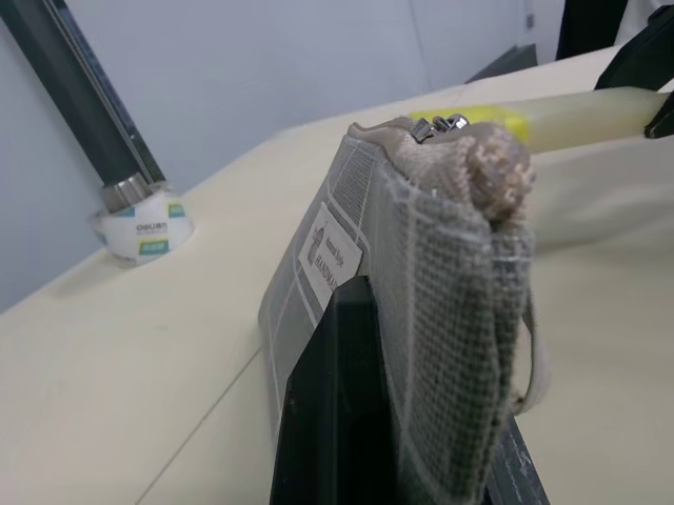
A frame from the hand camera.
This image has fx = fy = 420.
Give me the range from the camera to point (x=96, y=102). I need it in millimeters. Roughly is fine. -> 726mm.
Find the distance between point (x=205, y=383) and the camera. I need it in millimeters. Roughly is fine. -> 221mm.
Can you measure point (x=204, y=411) to point (x=125, y=210)? I need it in millimeters. Roughly is fine. -> 274mm.
Please report the distance between the lens and point (x=296, y=330). I need it in millimeters. Roughly is fine. -> 147mm.
Quick check: how far is point (x=637, y=108) from point (x=205, y=383)? I need it in millimeters. Roughly is fine. -> 237mm.
Checking: how far is point (x=125, y=210) from my camera right now? I need it in millimeters. Roughly is fine. -> 404mm.
Give the depth of point (x=125, y=181) relative to the camera. I need it in millimeters. Roughly is fine. -> 418mm.
What is the true 3D distance from point (x=296, y=330) to point (x=125, y=181)? I need it in millimeters. Roughly is fine. -> 351mm.
